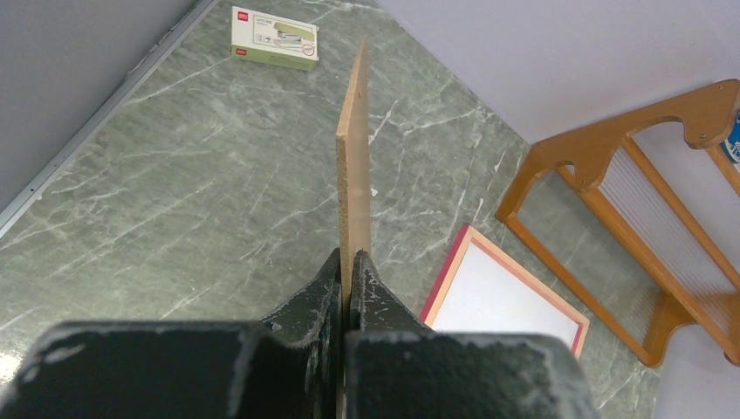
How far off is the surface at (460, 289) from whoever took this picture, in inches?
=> 24.2 inches.
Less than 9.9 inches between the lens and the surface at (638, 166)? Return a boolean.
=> False
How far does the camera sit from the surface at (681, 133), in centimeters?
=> 54.7 centimeters.
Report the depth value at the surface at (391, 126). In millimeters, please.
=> 594 millimeters.
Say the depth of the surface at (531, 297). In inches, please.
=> 26.7 inches.
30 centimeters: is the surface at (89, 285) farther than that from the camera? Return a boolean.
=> True
